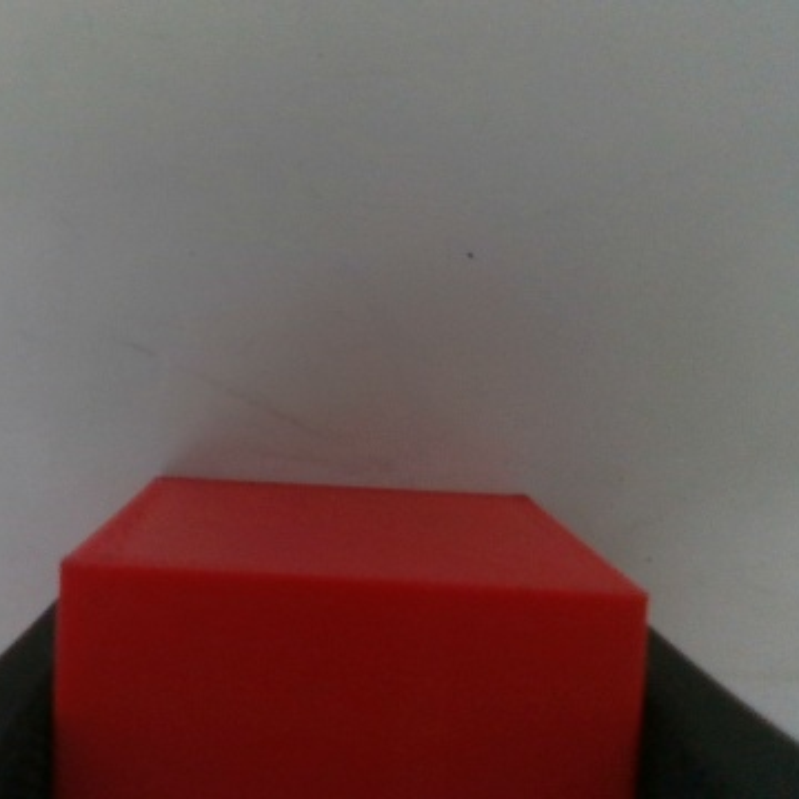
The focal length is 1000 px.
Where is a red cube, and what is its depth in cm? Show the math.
Position in the image: (354, 666)
Edge pixels: (56, 638), (646, 638)
Span in pixels = 646 - 56 = 590 px
Physical span: about 5.3 cm
Depth = focal length * physical span / span in pixels = 1000 * 5.3 / 590 = 9.0 cm
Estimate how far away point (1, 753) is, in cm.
7.9
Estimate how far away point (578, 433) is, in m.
0.137
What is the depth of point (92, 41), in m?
0.133
